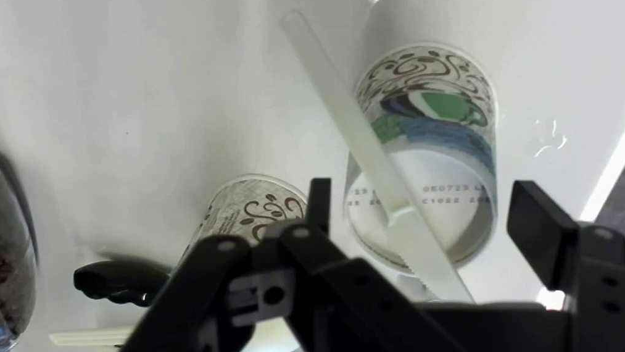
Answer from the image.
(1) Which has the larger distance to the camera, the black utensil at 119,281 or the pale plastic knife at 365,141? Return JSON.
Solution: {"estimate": "black utensil"}
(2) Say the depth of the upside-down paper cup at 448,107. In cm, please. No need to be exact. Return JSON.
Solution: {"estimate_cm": 19}
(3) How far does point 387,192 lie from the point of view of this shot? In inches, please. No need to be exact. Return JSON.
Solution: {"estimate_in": 6}
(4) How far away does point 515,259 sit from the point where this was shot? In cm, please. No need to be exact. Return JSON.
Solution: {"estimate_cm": 31}
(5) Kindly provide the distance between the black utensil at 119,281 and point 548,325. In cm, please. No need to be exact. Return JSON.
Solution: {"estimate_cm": 35}
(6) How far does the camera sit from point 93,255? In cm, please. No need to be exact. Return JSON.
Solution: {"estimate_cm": 41}
